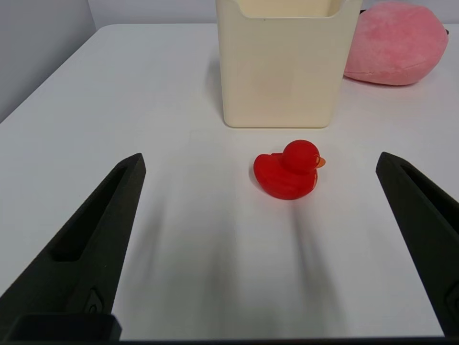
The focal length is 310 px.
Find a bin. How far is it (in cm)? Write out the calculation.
Pixel: (285, 37)
Endpoints: (220, 63), (345, 63)
Size in pixels = 345 − 220 = 125 px
Real size ≈ 10.9 cm
Depth = focal length × real size / size in pixels = 310 × 10.9 / 125 = 27.0 cm
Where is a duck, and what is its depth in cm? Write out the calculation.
Pixel: (285, 169)
Endpoints: (259, 184), (323, 158)
Size in pixels = √((323 − 259)² + (184 − 158)²) = 69 px
Real size ≈ 5.3 cm
Depth = focal length × real size / size in pixels = 310 × 5.3 / 69 = 23.8 cm
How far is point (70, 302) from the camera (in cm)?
6.4
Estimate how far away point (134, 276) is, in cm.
20.0
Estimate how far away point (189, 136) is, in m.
0.32
